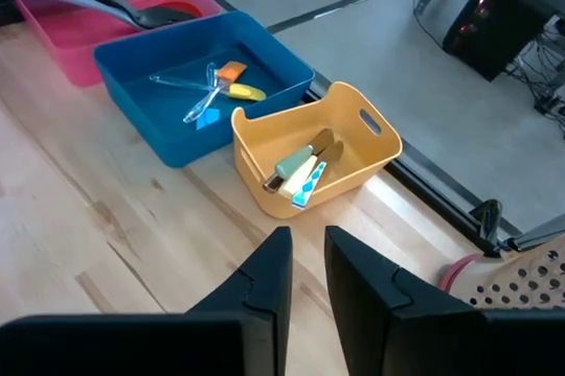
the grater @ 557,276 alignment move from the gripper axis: Right 225 millimeters and down 119 millimeters
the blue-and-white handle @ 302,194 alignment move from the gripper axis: Right 10 millimeters and down 73 millimeters
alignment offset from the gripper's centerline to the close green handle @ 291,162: Left 1 millimeter and down 51 millimeters
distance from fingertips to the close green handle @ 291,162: 263 millimeters
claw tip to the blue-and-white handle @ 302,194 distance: 231 millimeters
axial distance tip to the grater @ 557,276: 147 millimeters
